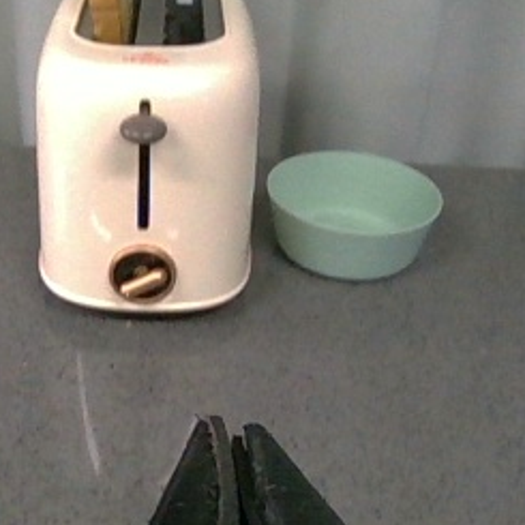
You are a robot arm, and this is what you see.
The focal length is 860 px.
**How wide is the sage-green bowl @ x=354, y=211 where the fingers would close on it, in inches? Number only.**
4.5

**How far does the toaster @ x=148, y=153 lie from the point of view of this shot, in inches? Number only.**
18.0

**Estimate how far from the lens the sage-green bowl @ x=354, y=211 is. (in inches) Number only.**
25.6

